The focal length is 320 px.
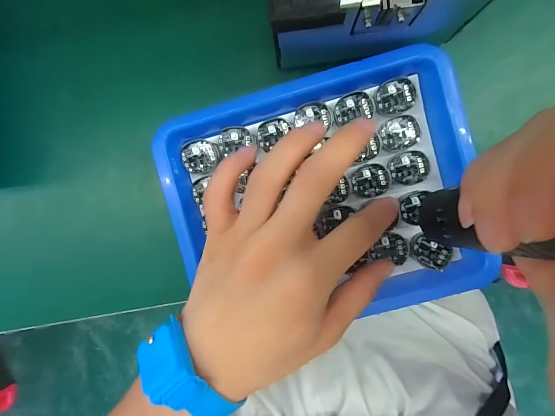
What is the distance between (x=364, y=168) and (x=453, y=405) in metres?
0.238

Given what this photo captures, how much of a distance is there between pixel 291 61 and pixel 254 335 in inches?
7.21

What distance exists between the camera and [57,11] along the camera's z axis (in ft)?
0.864

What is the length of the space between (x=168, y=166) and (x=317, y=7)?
14.0 centimetres

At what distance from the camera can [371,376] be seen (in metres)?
0.307

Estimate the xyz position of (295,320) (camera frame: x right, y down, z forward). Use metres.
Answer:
(0.009, 0.057, 0.160)

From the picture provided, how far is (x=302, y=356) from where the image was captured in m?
0.171

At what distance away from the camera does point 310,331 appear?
0.166 metres

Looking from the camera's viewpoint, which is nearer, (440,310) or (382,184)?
(382,184)

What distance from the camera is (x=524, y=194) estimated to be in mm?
96

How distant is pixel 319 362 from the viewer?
12.36 inches

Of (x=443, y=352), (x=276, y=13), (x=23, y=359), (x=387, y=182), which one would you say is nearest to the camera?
(x=276, y=13)

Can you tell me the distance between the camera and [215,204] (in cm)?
18.3

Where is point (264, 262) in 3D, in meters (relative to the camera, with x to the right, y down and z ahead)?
(-0.007, 0.028, 0.165)

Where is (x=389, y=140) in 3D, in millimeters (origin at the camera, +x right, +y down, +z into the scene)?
(82, -49, 233)

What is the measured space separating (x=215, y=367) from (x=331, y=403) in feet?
0.607

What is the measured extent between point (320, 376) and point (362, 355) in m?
0.046

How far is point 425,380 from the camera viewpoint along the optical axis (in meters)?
0.305

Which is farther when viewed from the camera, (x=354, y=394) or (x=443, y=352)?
(x=443, y=352)

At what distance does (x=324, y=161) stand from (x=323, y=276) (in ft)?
0.195

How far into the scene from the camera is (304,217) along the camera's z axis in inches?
6.40

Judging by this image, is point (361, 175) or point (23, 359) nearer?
point (361, 175)

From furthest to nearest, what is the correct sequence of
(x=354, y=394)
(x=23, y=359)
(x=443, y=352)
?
(x=23, y=359), (x=443, y=352), (x=354, y=394)
